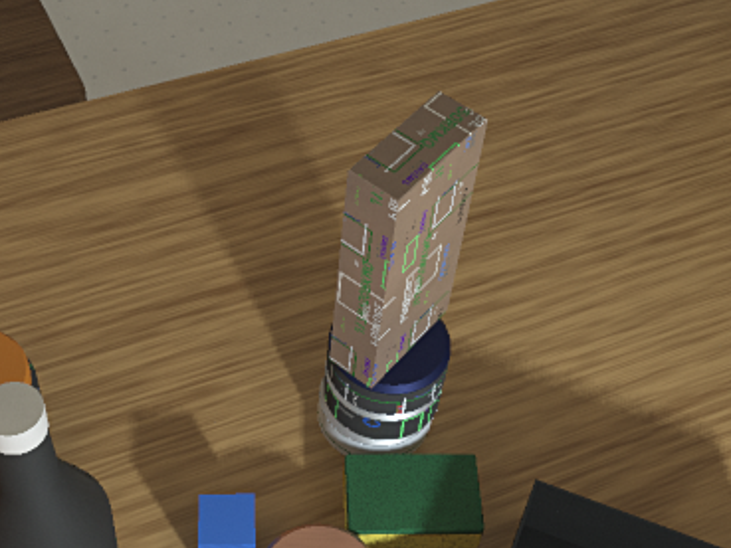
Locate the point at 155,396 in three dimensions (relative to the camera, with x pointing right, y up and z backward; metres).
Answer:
(-0.158, -0.093, -0.965)

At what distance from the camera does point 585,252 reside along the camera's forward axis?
3.564 ft

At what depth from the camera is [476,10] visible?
126.9 centimetres

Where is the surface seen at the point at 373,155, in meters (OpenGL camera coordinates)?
(0.004, 0.068, -0.731)

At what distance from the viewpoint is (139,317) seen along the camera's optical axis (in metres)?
1.01

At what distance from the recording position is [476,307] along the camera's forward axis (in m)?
1.04

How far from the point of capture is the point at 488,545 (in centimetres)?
91.1

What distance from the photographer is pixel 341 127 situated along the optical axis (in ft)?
3.79

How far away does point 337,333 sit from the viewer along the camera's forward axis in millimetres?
842

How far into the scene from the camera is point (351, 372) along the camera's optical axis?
2.828ft

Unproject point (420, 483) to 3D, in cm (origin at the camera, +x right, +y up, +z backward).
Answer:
(3.9, -14.8, -90.5)

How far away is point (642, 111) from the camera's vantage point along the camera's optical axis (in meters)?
1.20
